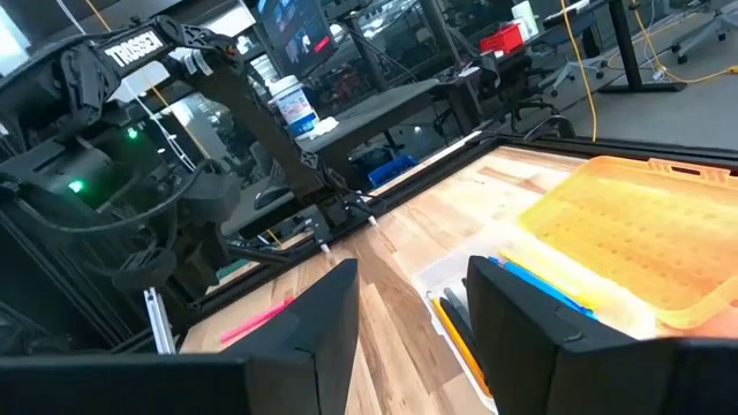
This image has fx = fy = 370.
Question: At what distance from the camera does the surface at x=85, y=286 appear? Use a full sentence.
Answer: The surface at x=85, y=286 is at a depth of 8.1 feet.

Question: What's the z-distance of the surface at x=652, y=104 from the camera? Use a full sentence.
Answer: The distance between the camera and the surface at x=652, y=104 comes out to 8.3 feet.

Question: How far off is the surface at x=249, y=219 from the surface at x=34, y=322? Use a full sentence.
Answer: Taking depth into account, the surface at x=34, y=322 and the surface at x=249, y=219 are 8.0 feet apart.

